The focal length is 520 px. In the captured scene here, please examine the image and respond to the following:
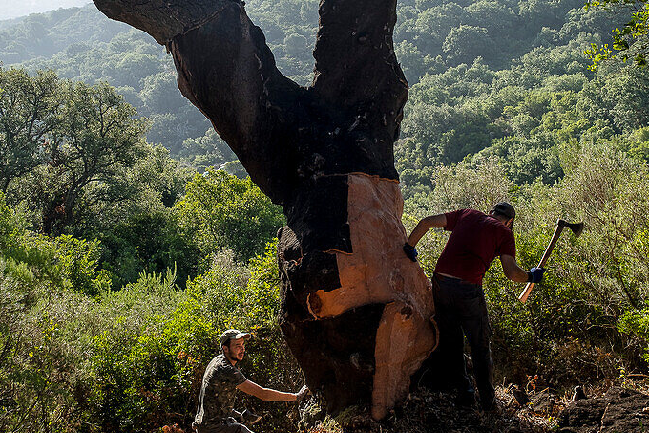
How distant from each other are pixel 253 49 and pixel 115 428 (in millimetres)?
4377

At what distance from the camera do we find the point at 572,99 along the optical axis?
53.0 meters

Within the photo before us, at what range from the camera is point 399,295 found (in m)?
4.30

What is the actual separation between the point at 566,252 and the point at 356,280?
179 inches

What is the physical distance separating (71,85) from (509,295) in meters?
24.7

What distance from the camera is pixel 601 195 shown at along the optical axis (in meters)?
13.8

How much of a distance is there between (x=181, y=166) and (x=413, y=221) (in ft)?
99.9

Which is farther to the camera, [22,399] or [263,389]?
[22,399]

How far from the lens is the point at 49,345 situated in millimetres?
7711

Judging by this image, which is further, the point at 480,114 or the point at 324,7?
the point at 480,114

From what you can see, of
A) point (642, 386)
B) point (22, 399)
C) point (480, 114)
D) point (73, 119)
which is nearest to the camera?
point (642, 386)

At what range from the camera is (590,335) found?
21.6 ft

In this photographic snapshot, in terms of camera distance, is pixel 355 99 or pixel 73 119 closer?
pixel 355 99

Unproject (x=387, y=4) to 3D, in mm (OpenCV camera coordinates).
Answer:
(609, -2064, 4877)

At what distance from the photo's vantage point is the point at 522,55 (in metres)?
70.7

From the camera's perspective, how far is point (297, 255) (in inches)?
169

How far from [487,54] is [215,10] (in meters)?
78.0

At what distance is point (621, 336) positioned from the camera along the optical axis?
6.30 m

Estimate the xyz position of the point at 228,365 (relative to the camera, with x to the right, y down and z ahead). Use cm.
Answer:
(-88, 135, 497)

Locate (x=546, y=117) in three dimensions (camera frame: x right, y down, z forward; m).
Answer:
(22.43, -10.10, 51.53)

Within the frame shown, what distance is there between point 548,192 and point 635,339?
12.6 meters

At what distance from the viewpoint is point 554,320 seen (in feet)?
21.2

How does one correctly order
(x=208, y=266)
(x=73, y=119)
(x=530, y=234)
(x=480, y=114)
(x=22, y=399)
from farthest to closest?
(x=480, y=114) → (x=73, y=119) → (x=208, y=266) → (x=530, y=234) → (x=22, y=399)
